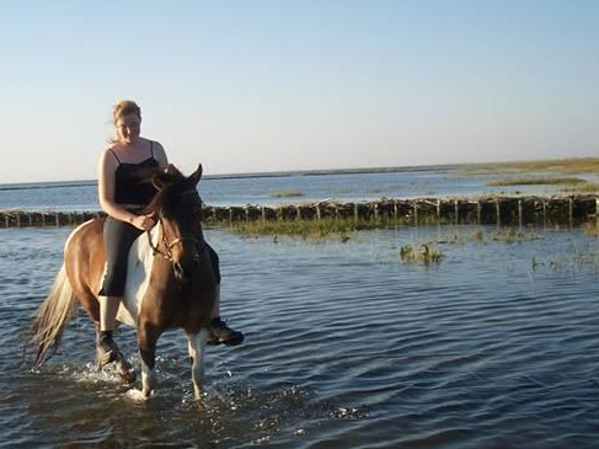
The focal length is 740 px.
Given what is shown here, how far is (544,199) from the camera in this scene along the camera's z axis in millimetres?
27829

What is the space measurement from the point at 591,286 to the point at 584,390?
6.12 metres

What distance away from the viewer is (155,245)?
657 cm

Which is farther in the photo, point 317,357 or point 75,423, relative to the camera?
point 317,357

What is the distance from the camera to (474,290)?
41.9 feet

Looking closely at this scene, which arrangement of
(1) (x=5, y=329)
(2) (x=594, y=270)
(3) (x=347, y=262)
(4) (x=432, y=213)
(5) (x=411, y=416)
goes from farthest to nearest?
(4) (x=432, y=213) > (3) (x=347, y=262) > (2) (x=594, y=270) > (1) (x=5, y=329) > (5) (x=411, y=416)

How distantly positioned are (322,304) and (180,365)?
3957 millimetres

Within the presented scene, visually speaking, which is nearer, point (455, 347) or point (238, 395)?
point (238, 395)

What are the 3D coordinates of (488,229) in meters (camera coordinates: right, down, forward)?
(6.30, 0.16, 24.91)

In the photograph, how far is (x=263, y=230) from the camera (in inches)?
1133

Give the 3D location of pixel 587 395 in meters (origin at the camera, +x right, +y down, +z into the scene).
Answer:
(2.59, 1.54, 6.79)

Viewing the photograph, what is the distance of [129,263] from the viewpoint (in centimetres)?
710

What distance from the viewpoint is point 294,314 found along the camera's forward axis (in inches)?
450

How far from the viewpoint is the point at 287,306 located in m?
12.1

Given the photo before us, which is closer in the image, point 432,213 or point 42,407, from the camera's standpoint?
point 42,407

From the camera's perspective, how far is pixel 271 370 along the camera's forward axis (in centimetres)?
815

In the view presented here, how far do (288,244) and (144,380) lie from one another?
16708mm

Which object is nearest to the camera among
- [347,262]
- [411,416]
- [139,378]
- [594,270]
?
[411,416]

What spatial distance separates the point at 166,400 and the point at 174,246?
1937 mm

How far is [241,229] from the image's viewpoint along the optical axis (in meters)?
30.2

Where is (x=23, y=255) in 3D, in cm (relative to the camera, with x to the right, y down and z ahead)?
(-905, 101, 2386)

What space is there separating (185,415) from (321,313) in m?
4.88

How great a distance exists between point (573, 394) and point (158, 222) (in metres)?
4.08
